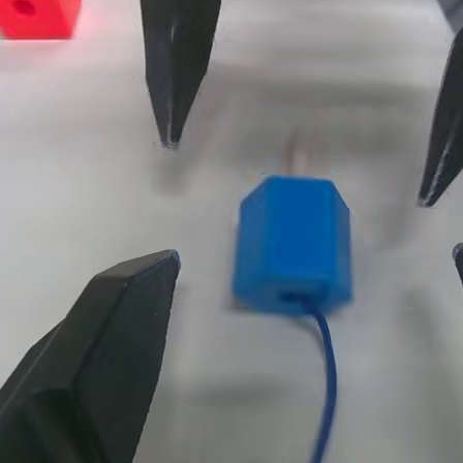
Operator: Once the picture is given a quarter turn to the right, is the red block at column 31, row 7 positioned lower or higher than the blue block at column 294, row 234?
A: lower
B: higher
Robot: B
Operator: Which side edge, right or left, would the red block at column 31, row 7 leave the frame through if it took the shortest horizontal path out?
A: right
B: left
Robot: B
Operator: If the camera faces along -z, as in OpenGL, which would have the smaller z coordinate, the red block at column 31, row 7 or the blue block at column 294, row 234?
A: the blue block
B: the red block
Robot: B
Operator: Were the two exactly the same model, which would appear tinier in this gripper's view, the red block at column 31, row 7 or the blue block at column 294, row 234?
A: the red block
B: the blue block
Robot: A
